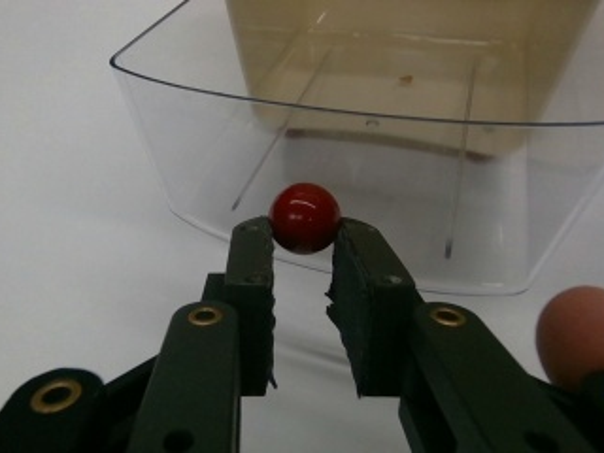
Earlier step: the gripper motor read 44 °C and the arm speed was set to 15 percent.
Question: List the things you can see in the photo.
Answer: A dark gripper, a shiny red ball, a clear plastic bin and part of a brownish-pink rounded object are on or above a white surface.

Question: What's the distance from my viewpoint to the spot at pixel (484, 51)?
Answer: 25.9 cm

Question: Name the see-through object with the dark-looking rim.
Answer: A clear plastic bin.

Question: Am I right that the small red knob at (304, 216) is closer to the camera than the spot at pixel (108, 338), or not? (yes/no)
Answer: Yes

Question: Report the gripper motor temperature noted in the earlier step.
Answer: The gripper motor read 44 °C.

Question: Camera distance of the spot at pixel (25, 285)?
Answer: 19.3 cm

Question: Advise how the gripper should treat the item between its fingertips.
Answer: Keep a steady, gentle grip so it doesn't slip.

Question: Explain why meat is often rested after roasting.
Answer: Resting lets the juices settle so that less of them run out when the meat is sliced.

